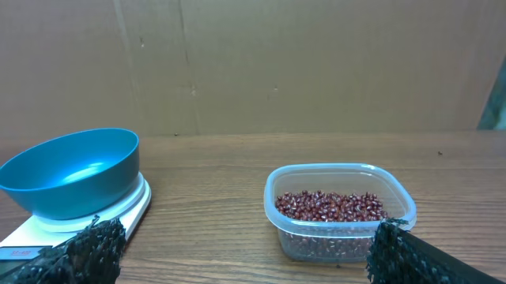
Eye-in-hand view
Input: How big is the gap between the gripper tips and the blue bowl at (74, 156), in centimeters? Format: JSON
Output: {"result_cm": 43.1}
Input: Say how far the tool tip is from the white scale at (41, 233). Give it in centimeters. Format: JSON
Output: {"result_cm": 36.9}
